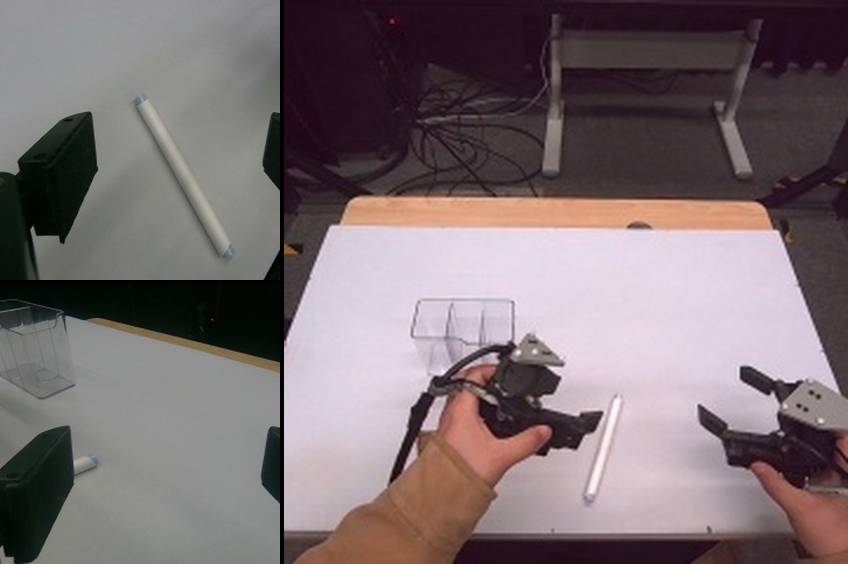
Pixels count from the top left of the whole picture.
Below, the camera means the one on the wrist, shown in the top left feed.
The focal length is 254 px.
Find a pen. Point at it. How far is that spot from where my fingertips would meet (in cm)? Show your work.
Where the fingertips would meet: at (185, 144), depth ≈ 11.2 cm
Pen: at (182, 174), depth ≈ 20.7 cm
Ahead = object depth − fingertip depth = 20.7 − 11.2 = 9.5 cm
Right of the fingertips ≈ 0.6 cm
Down from the fingertips ≈ 2.6 cm
Distance = √(ahead² + right² + down²) = √(9.5² + 0.6² + 2.6²) = 9.9 cm
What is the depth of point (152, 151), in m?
0.216
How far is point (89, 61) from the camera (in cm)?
23.7
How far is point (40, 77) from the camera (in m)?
0.219
